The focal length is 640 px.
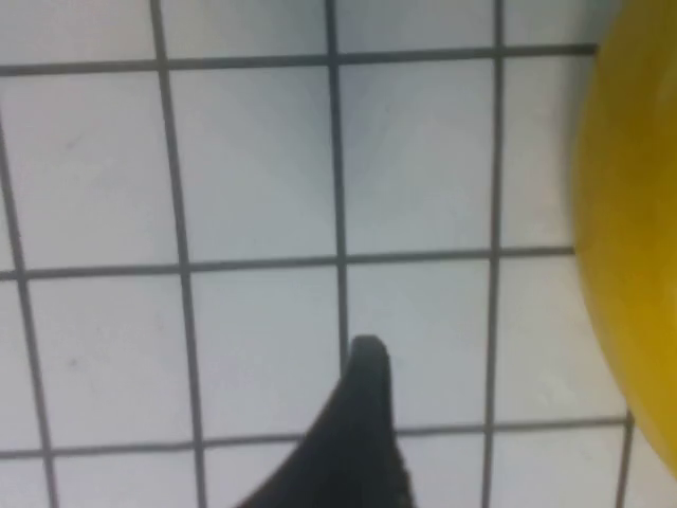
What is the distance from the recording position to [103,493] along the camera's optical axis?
17.5cm

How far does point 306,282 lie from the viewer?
16.5 centimetres

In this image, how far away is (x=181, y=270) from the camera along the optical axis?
164mm

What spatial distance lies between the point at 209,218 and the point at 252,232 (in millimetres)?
11

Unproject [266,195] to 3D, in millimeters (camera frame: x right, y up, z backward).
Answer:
(-17, 18, -158)

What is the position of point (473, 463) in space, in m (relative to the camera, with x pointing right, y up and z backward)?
(0.038, -0.054, -0.180)

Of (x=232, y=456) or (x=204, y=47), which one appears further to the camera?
(x=232, y=456)

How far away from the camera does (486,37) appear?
15.1cm

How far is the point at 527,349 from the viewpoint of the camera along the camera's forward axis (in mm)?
172

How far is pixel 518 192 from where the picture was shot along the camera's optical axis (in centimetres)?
16.1

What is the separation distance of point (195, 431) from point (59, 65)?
97 mm

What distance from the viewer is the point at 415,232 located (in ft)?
0.533

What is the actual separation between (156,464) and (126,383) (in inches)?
0.97

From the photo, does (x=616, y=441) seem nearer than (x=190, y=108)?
No

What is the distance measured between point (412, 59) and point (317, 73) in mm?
22

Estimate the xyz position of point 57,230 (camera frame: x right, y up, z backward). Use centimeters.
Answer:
(-6.7, 0.9, -15.7)

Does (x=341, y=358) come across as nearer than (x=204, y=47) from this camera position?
No

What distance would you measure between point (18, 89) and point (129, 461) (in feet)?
0.322

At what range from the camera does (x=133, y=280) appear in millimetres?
164

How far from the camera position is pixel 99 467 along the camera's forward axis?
0.570 feet

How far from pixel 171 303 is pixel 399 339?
0.196 feet
